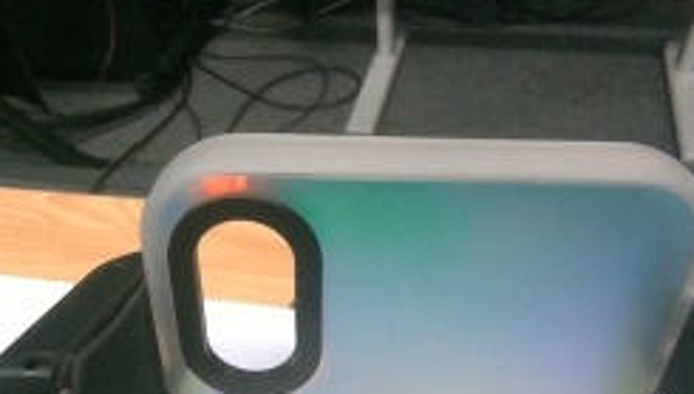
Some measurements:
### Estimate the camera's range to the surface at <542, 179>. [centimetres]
The surface at <542, 179> sits about 7.0 centimetres away.

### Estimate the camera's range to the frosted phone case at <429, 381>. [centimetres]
The frosted phone case at <429, 381> sits about 8.1 centimetres away.

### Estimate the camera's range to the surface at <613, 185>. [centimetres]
The surface at <613, 185> sits about 7.0 centimetres away.

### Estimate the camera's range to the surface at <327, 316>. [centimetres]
The surface at <327, 316> sits about 7.7 centimetres away.

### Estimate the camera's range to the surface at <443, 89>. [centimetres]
The surface at <443, 89> sits about 160.4 centimetres away.

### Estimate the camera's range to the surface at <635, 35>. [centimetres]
The surface at <635, 35> sits about 172.3 centimetres away.

